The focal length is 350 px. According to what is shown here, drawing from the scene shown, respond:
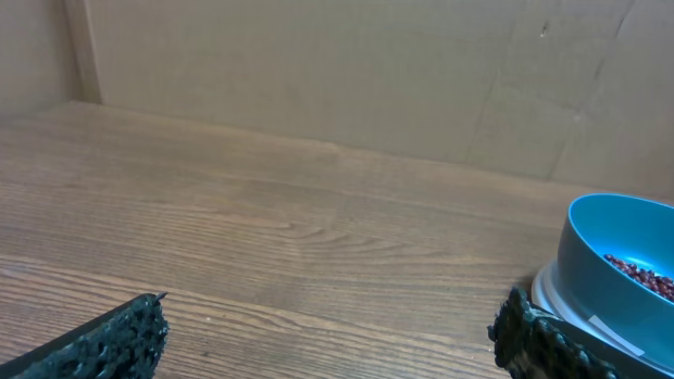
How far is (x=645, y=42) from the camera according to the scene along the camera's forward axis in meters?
0.494

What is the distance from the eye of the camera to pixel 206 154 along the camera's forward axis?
20.67 inches

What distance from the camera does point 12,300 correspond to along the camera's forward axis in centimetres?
27.4

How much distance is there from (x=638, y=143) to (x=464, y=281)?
1.464 feet

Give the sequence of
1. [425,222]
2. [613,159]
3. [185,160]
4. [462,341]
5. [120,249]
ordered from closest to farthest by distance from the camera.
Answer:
[462,341] < [120,249] < [425,222] < [185,160] < [613,159]

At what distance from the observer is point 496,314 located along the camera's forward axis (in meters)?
0.320

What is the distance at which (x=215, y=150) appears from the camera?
54.0cm

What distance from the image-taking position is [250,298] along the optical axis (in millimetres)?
304

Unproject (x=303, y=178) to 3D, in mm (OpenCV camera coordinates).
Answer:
(-47, -15, 498)

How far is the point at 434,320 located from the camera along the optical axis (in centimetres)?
30.5

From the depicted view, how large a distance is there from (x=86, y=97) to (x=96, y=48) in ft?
0.322

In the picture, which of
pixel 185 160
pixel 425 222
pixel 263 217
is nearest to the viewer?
pixel 263 217

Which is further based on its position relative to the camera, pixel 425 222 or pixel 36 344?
pixel 425 222

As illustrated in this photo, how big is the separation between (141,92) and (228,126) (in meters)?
0.165

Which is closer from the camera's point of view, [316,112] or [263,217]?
[263,217]

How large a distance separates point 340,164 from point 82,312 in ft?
1.216

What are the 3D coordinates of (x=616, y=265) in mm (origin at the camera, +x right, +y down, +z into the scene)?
(265, 72, 329)

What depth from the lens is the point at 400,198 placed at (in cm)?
48.2

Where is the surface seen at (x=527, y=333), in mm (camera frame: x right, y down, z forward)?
(46, 35, 85)

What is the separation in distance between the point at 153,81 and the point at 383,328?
0.565m

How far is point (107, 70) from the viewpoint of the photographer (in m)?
0.609

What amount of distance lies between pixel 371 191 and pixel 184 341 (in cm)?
29.8

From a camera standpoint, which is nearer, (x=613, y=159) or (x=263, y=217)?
(x=263, y=217)
